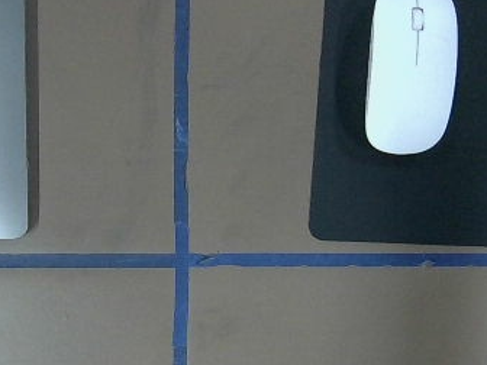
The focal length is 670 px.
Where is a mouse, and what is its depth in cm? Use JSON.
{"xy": [413, 26], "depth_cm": 44.2}
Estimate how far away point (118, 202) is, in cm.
47.2
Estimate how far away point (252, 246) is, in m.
0.481
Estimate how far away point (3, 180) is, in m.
0.461
